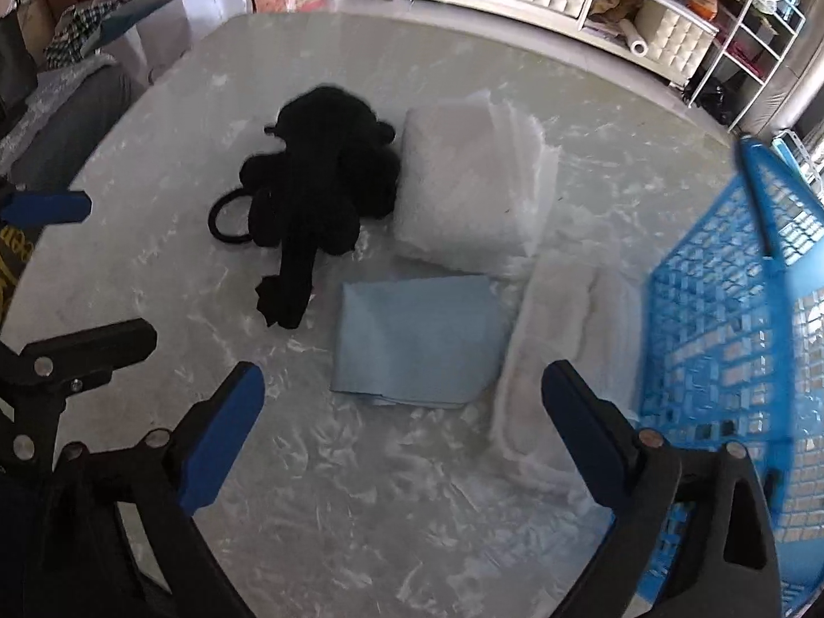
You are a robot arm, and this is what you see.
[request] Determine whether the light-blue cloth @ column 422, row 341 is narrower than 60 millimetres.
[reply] no
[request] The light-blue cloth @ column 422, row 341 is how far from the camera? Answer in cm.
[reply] around 17.7 centimetres
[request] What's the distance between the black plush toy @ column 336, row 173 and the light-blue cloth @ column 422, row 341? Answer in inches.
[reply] around 4.0 inches
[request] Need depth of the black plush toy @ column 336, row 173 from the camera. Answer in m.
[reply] around 0.188 metres
